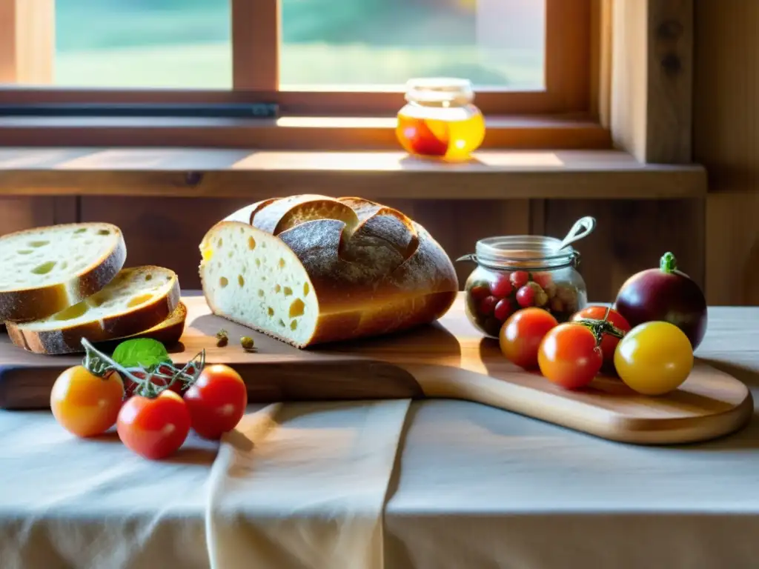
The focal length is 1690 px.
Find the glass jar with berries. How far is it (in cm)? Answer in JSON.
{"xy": [523, 279], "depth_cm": 124.1}
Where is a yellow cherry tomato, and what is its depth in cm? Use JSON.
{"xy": [654, 358], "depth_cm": 111.1}
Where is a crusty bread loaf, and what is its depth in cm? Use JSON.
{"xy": [325, 270], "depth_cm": 123.1}
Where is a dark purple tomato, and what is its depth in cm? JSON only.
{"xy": [664, 299], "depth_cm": 121.0}
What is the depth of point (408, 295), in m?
1.258
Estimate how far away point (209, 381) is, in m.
1.086
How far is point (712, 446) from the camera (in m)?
1.075
